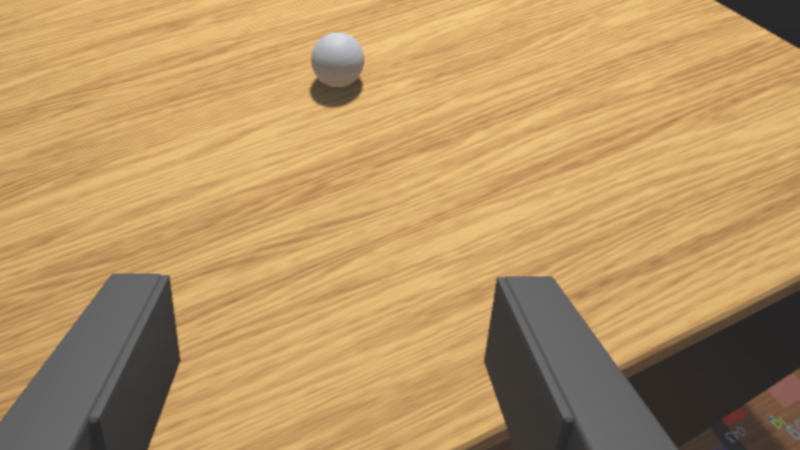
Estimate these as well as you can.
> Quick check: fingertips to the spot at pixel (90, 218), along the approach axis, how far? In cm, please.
Roughly 21.4 cm.
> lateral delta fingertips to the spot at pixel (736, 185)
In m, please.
0.237 m to the right.
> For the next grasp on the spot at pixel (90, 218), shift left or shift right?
Left.
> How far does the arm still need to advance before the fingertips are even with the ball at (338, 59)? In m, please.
Roughly 0.287 m.
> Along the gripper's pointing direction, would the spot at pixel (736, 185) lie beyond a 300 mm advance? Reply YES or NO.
NO.
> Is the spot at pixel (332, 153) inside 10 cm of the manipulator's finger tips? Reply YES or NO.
NO.
